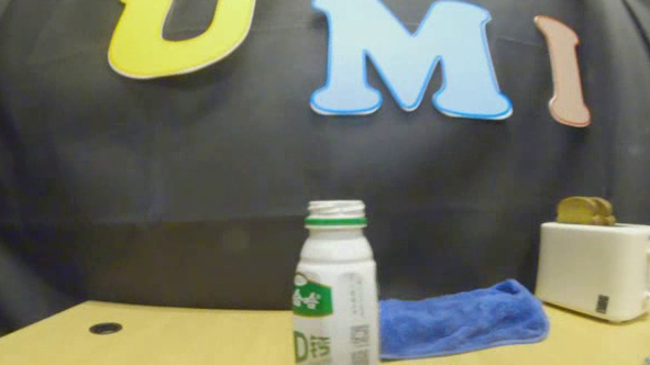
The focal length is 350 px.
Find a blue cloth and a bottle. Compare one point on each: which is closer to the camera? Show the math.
Blue cloth: at (492, 317), depth ≈ 46.5 cm
Bottle: at (334, 275), depth ≈ 22.6 cm
Compare the depths: 22.6 < 46.5
Closer to the camera: bottle
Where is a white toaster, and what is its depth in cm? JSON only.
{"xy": [598, 258], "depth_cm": 46.5}
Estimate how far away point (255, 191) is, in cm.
60.0
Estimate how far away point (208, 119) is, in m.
0.583
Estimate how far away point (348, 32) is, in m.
0.590
